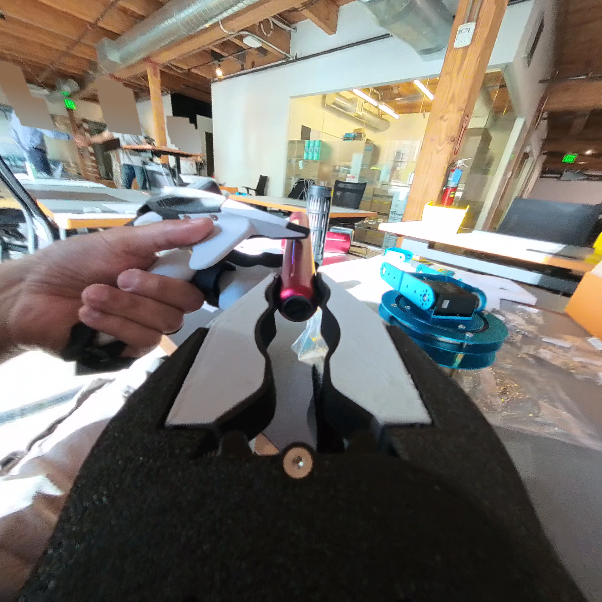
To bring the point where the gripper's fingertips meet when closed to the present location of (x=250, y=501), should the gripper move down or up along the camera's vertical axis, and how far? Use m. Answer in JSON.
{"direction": "down", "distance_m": 0.052}

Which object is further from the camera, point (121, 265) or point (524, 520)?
point (121, 265)

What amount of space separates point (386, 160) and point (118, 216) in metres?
4.36

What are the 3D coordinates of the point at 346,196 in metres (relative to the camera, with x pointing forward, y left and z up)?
(2.717, -0.487, 1.128)

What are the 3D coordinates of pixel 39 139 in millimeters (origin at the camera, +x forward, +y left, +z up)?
(3534, 3656, 2253)

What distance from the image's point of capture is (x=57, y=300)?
16.6cm

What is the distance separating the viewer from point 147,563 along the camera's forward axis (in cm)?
4.0

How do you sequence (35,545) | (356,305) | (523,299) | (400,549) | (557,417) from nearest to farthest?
(400,549), (356,305), (35,545), (557,417), (523,299)

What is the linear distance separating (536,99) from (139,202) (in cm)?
696.3

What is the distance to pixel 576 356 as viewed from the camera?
35.0 cm

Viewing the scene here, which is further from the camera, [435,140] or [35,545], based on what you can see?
[435,140]

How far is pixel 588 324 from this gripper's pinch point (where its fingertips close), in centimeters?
57.1

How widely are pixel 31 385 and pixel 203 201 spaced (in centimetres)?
154.2

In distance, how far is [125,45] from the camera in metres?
4.62

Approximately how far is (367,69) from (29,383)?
534.6 cm

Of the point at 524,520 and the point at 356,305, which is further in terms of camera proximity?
the point at 356,305

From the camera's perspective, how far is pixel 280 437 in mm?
199

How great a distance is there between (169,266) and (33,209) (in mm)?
1379

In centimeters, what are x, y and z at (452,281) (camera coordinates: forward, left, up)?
(28.6, -17.1, 2.2)

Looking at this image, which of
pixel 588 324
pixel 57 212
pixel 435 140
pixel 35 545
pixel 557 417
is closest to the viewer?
pixel 35 545

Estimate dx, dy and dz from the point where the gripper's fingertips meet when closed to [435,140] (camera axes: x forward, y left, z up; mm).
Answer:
(2161, -1237, 1454)

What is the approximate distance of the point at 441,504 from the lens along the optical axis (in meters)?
0.04

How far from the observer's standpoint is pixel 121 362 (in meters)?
0.18

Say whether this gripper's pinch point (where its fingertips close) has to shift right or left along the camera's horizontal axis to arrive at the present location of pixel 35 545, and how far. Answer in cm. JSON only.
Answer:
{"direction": "left", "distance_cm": 15.9}

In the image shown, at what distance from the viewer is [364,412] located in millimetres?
65

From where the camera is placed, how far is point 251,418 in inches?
2.75

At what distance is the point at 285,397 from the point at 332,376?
178mm
